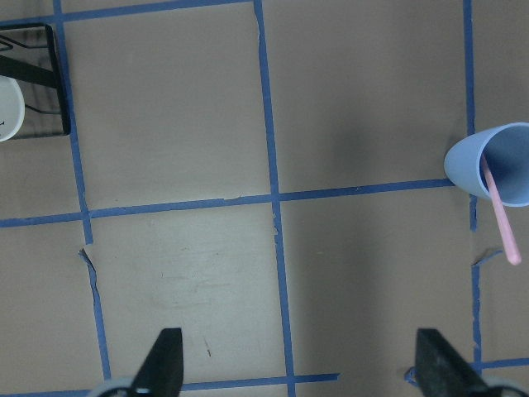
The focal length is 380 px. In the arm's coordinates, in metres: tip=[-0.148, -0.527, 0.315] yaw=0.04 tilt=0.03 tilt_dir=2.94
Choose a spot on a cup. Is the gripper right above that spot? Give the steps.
Cup: at (466, 161)
Where the gripper would land: (285, 221)
Error right in the image: about 0.182 m
Error up in the image: about 0.072 m
Image right, in the arm's axes = (cos(yaw), sin(yaw)) = (cos(0.04), sin(0.04)) = (0.999, 0.040)
Image up, in the arm's axes = (-sin(yaw), cos(yaw)) = (-0.040, 0.999)
Move = error right * image right + error up * image up = 0.182 * (0.999, 0.040) + 0.072 * (-0.040, 0.999) = (0.179, 0.079) m
New position = tip + move = (-0.148, -0.527) + (0.179, 0.079) = (0.031, -0.448) m
Length of the move = sqrt(0.179^2 + 0.079^2) = 0.196 m
Lined up (within 0.02 m)? 0.196 >= 0.02, so no
